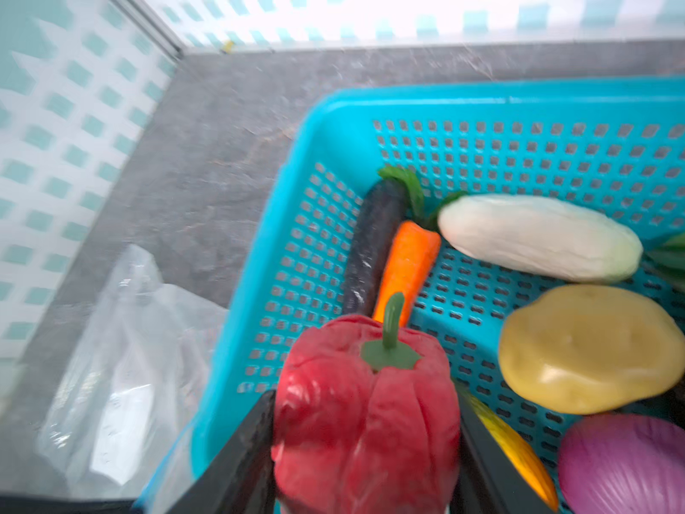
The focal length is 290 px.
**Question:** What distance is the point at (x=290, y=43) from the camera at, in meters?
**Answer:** 0.472 meters

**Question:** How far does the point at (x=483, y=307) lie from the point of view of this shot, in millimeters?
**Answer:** 231 millimeters

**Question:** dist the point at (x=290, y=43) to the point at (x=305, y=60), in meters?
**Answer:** 0.100 meters

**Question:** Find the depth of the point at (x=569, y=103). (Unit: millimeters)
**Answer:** 146 millimeters

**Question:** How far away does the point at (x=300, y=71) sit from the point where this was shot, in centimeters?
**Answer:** 40.4 centimeters

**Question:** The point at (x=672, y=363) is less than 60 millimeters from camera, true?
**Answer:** no

